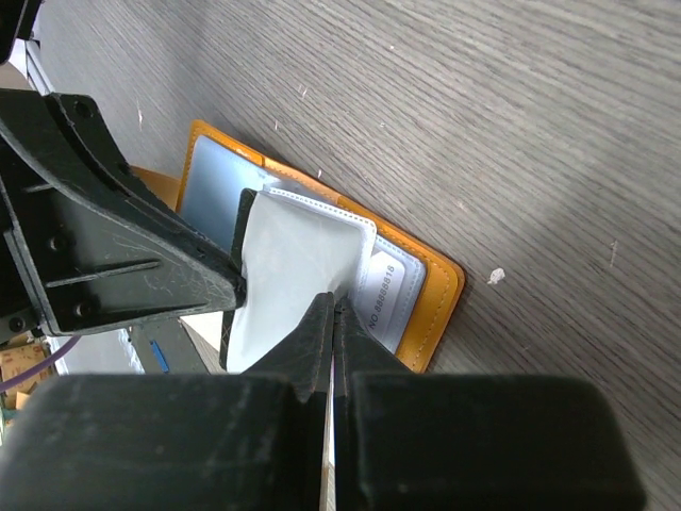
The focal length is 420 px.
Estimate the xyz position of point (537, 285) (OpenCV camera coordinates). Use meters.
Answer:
(0.052, 0.008, 0.109)

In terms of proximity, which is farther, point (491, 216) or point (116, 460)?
point (491, 216)

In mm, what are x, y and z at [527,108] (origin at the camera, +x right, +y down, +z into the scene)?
(47, -37, 104)

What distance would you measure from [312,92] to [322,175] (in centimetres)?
3.2

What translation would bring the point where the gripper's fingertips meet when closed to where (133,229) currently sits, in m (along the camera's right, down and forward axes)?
(-0.078, -0.028, 0.012)

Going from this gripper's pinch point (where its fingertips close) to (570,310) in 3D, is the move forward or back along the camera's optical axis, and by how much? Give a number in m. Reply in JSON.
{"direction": "back", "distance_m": 0.045}

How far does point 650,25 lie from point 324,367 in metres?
0.10

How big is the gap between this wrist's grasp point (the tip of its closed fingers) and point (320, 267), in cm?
1.5

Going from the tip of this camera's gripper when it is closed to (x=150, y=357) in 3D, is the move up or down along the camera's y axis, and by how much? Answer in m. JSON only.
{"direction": "down", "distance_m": 0.068}

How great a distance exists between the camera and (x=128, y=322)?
17.4 centimetres

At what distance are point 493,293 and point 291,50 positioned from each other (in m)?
0.12

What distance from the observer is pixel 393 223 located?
0.14 metres

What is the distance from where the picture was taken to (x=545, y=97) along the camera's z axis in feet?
0.33

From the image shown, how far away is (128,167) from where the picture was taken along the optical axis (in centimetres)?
18.9

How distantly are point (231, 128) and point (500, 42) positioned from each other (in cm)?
14.0

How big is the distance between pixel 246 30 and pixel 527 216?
150 millimetres

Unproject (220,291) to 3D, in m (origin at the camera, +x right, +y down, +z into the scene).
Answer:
(-0.049, 0.014, 0.167)

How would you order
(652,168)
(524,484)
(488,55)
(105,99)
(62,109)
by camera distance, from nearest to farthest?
(524,484) < (652,168) < (488,55) < (62,109) < (105,99)

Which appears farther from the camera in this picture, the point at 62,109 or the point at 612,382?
the point at 62,109

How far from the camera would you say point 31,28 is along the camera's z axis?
0.613 feet

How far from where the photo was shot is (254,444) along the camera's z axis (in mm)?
33

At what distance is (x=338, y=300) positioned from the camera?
14.5cm

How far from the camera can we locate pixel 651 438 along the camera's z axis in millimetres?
96

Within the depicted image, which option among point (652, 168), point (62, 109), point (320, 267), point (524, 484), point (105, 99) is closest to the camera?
point (524, 484)

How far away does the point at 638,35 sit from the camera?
86mm

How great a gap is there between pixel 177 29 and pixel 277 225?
0.15 m
